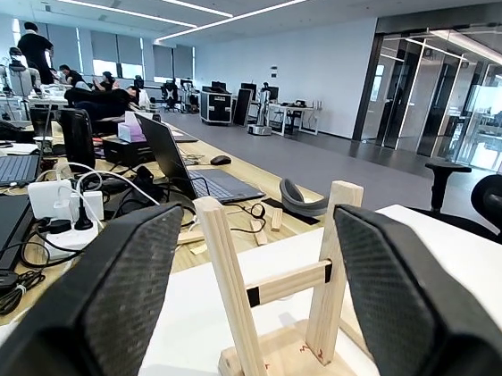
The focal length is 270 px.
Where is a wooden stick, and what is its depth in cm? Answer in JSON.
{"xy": [212, 216], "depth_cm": 20.6}
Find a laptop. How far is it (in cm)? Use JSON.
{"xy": [204, 185], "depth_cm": 91.9}
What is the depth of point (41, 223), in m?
0.571
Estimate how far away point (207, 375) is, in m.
0.328
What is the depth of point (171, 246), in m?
0.090
